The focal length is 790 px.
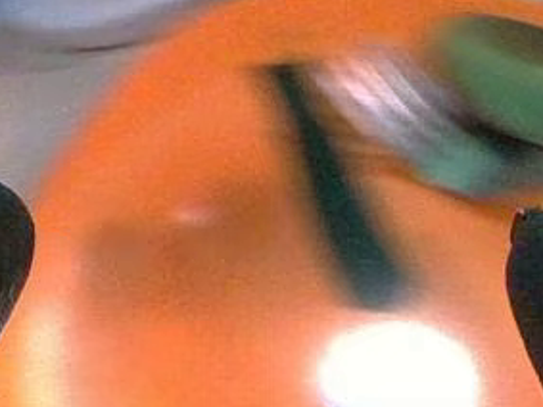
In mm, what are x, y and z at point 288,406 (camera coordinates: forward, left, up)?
(186, -4, -47)

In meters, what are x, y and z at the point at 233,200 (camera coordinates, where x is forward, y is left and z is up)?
(0.226, 0.011, 0.001)

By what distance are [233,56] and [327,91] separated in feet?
0.11

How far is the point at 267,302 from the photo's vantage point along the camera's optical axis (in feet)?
0.67

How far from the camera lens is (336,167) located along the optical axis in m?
0.23

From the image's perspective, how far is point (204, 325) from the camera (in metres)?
0.20

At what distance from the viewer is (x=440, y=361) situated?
189 millimetres

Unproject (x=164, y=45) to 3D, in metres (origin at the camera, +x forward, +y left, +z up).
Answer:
(0.257, 0.036, 0.053)

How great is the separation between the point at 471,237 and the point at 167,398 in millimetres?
87

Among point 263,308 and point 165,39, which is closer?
point 263,308

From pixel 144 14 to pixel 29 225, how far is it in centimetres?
18.3

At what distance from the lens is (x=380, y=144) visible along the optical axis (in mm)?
229

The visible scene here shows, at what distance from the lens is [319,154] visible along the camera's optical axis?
232 millimetres

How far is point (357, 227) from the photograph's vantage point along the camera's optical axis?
215 mm

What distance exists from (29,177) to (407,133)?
11.9 cm

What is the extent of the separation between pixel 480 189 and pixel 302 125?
5.7 centimetres

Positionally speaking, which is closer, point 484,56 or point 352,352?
point 352,352

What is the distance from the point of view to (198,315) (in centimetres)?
20.4

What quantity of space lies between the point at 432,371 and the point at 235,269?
0.06 meters

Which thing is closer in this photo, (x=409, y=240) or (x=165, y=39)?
(x=409, y=240)

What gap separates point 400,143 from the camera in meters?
0.23
